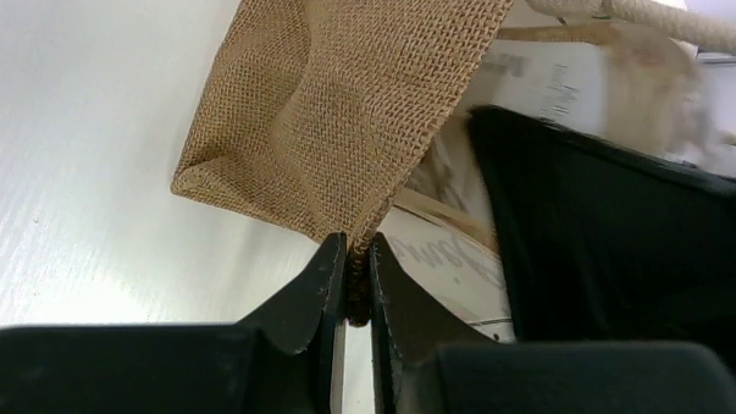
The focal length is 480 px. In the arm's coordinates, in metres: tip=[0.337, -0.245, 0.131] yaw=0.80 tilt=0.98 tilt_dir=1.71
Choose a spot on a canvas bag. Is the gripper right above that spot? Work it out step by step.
Canvas bag: at (358, 72)
Where the gripper would land: (280, 222)
Offset right in the picture ≈ 0.005 m
Offset up in the picture ≈ 0.054 m
Picture right, in the arm's axes = (cos(yaw), sin(yaw)) = (cos(0.80), sin(0.80)) = (0.697, 0.717)
Picture up, in the arm's axes = (-sin(yaw), cos(yaw)) = (-0.717, 0.697)
Move = offset right × picture right + offset up × picture up = 0.005 × (0.697, 0.717) + 0.054 × (-0.717, 0.697) = (-0.035, 0.041) m
Goal = tip + move = (0.337, -0.245) + (-0.035, 0.041) = (0.302, -0.204) m
Length of the move = √((-0.035)² + 0.041²) = 0.054 m
Lined up (within 0.02 m)? 0.054 ≥ 0.02, so no
